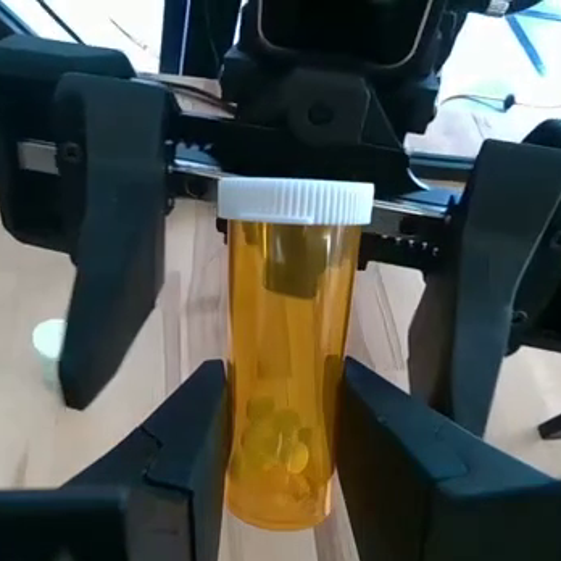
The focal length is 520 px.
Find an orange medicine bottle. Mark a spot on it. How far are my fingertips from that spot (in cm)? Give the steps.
Where the fingertips would meet: at (283, 381), depth ≈ 10.9 cm
Orange medicine bottle: at (289, 371), depth ≈ 9.1 cm
Forward = object depth - fingertip depth = 9.1 - 10.9 = -1.8 cm
Right of the fingertips ≈ -0.1 cm
Down from the fingertips ≈ -0.5 cm
Total distance = √(forward² + right² + down²) = √((-1.8)² + (-0.1)² + (-0.5)²) = 1.9 cm
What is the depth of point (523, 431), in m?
0.418
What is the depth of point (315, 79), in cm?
13.7
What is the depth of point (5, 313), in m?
0.395
